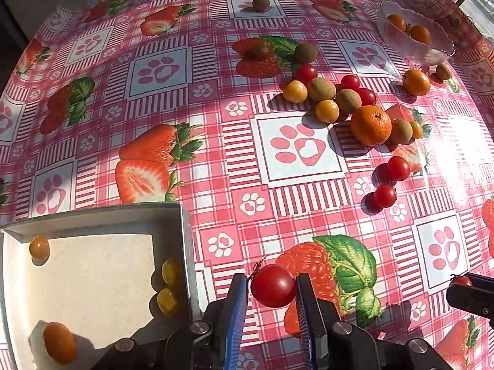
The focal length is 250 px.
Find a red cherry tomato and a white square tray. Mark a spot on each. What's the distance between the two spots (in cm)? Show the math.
Red cherry tomato: at (274, 286), depth ~ 11.2 cm
White square tray: at (185, 223), depth ~ 16.1 cm
Offset in the image plane ~ 6.5 cm
Depth offset = 16.1 - 11.2 = 4.9 cm
Distance = sqrt(offset in the image plane**2 + depth offset**2) = sqrt(6.5**2 + 4.9**2) = 8.1 cm
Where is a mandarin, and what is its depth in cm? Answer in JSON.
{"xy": [371, 125], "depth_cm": 19.3}
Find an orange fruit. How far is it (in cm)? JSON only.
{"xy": [415, 82], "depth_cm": 22.4}
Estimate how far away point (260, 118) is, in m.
0.22
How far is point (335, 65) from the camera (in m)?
0.24
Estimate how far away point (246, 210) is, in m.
0.20
